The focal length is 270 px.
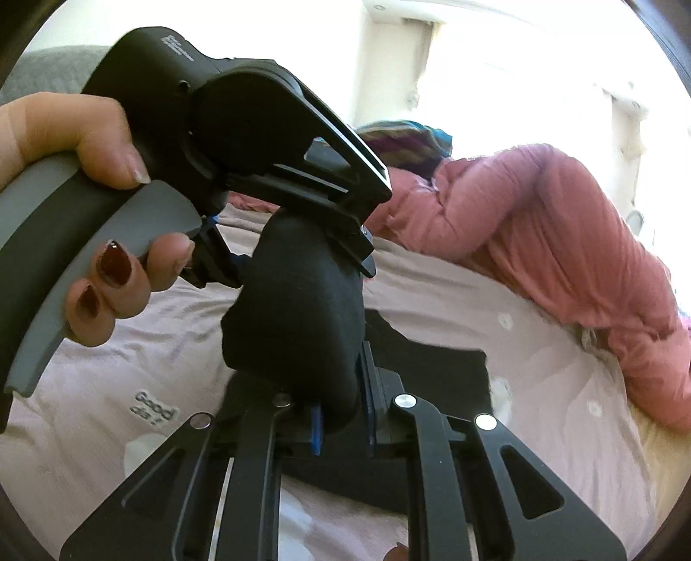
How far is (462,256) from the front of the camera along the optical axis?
0.540 metres

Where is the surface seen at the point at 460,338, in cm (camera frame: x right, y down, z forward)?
(17.2, 8.1, 35.8)

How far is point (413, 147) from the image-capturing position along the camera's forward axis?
1.964ft

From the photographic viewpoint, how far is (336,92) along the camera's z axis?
2061 mm

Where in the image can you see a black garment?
[298,319]

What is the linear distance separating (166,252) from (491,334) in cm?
44.0

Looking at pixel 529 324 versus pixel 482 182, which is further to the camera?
pixel 482 182

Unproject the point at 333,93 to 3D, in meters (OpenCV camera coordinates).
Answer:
(-0.095, -1.788, 2.028)

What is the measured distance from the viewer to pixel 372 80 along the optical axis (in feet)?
7.367

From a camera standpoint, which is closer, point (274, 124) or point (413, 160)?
point (274, 124)

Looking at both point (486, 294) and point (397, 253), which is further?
point (397, 253)

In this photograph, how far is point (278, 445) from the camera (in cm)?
6.3

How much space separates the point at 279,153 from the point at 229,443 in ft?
0.306

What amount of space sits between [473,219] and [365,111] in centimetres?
261.3

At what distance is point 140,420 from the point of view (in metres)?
0.142

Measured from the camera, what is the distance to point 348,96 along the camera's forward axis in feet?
7.350

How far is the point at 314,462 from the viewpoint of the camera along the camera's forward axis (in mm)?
158

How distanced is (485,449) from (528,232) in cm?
58.1

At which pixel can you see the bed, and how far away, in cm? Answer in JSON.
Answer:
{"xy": [539, 370], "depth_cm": 30.2}
